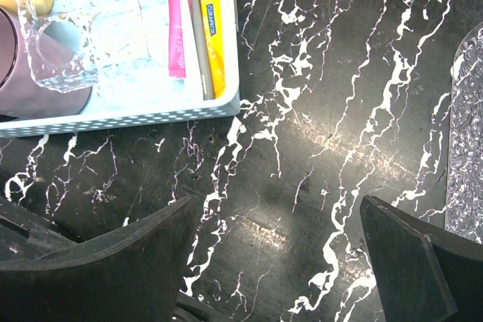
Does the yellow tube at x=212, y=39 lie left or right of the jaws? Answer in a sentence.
To bring the tool in line with the yellow tube at x=212, y=39, nudge it left.

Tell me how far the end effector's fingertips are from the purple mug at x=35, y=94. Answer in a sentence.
The gap from the gripper tips to the purple mug at x=35, y=94 is around 9.7 inches.

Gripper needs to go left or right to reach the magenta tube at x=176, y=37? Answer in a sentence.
For alignment with the magenta tube at x=176, y=37, the direction of travel is left.

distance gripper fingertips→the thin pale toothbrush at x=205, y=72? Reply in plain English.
Distance from the fingertips to the thin pale toothbrush at x=205, y=72: 6.9 inches.

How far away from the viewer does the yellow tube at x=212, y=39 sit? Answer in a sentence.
The distance from the camera to the yellow tube at x=212, y=39 is 10.8 inches.

